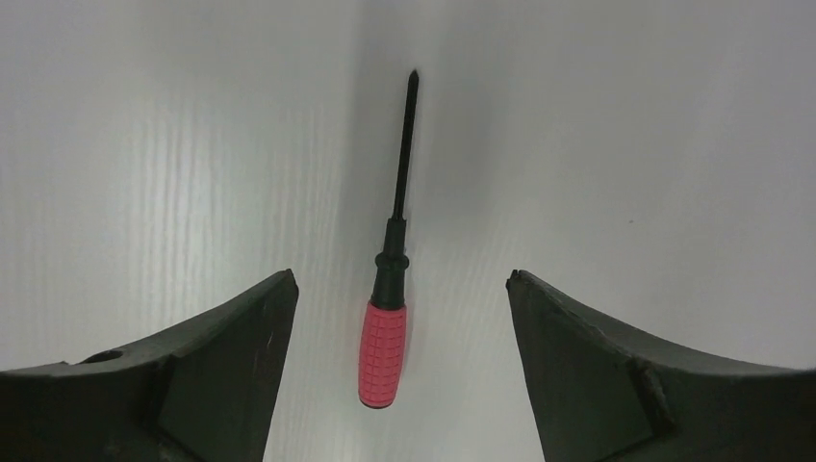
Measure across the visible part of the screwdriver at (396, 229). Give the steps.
Real size: about 16.6 cm
Opposite edges: (374, 408), (416, 72)
Size in the image = sqrt((416 - 374)^2 + (408 - 72)^2) = 339 px
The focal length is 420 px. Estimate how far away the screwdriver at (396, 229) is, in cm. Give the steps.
Distance = focal length * real size / size in the image = 420 * 16.6 / 339 = 20.6 cm
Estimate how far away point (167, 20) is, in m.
0.165
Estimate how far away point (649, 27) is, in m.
0.195
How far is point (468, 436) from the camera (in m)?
0.259
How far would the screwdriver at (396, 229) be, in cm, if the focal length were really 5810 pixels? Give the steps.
Distance = focal length * real size / size in the image = 5810 * 16.6 / 339 = 284.5 cm
